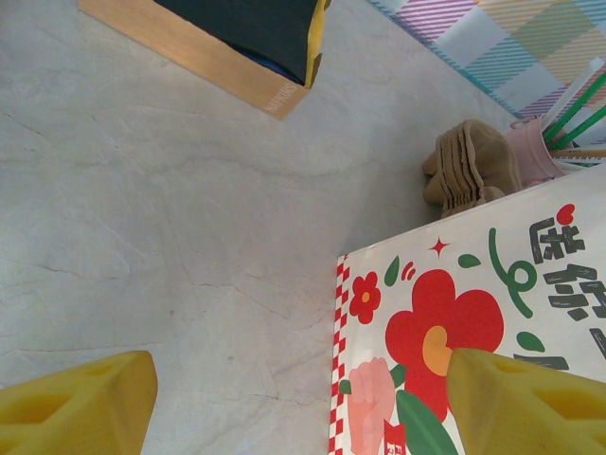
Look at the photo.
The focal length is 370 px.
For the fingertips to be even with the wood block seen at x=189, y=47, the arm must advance 29.7 cm.
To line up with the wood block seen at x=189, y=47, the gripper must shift left.
